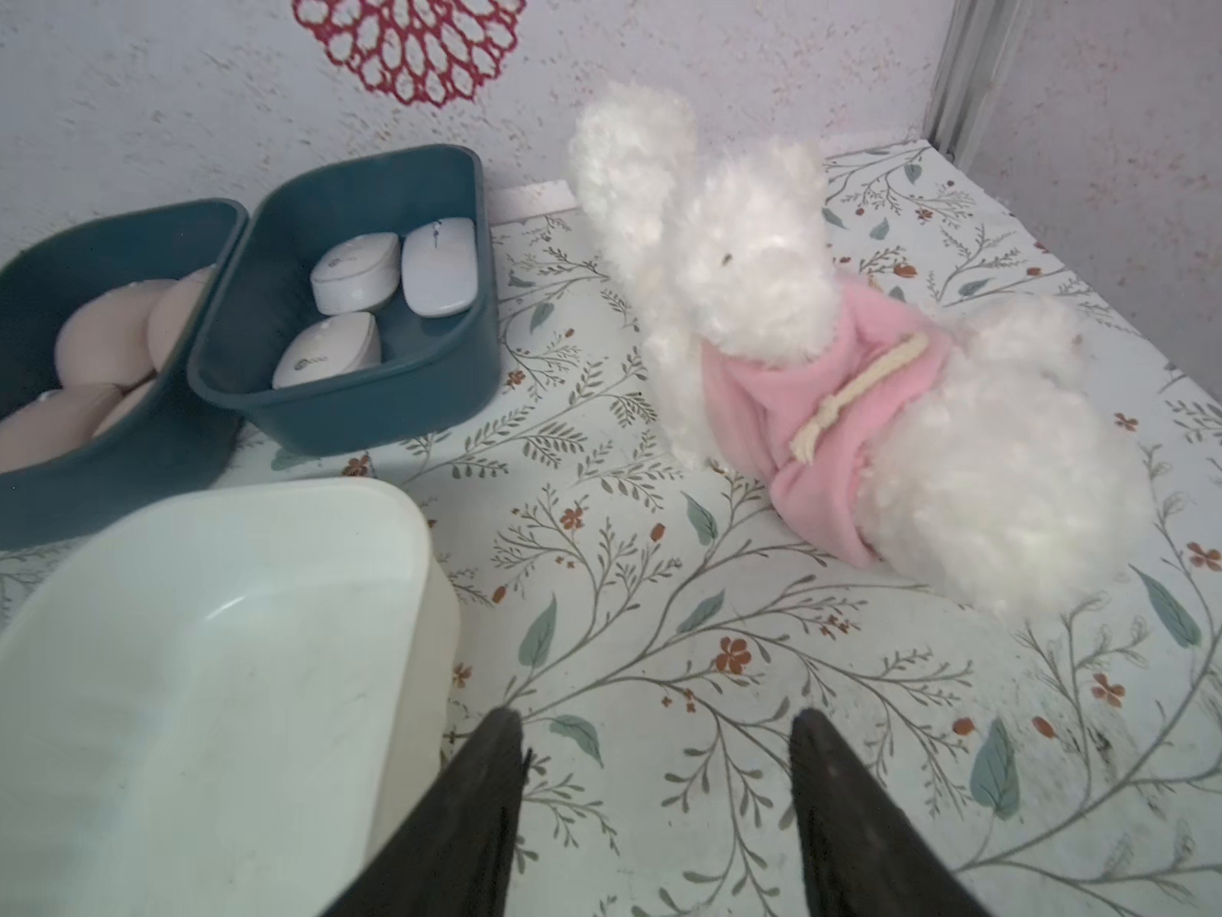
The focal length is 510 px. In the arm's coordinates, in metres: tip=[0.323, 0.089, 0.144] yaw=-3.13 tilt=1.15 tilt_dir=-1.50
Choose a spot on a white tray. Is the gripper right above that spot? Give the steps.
White tray: at (167, 674)
Going straight down, the gripper lands at: (699, 825)
Gap right in the image ≈ -0.256 m
Gap up in the image ≈ 0.057 m
Image right, in the arm's axes = (cos(yaw), sin(yaw)) = (cos(-3.13), sin(-3.13)) = (-1.000, -0.012)
Image up, in the arm's axes = (-sin(yaw), cos(yaw)) = (0.012, -1.000)
Move = gap right · image right + gap up · image up = -0.256 · (-1.000, -0.012) + 0.057 · (0.012, -1.000) = (0.257, -0.054) m
Goal = tip + move = (0.323, 0.089) + (0.257, -0.054) = (0.580, 0.035) m
Distance to move = √(0.257² + (-0.054)²) = 0.263 m
Lined up (within 0.02 m)? 0.263 ≥ 0.02, so no
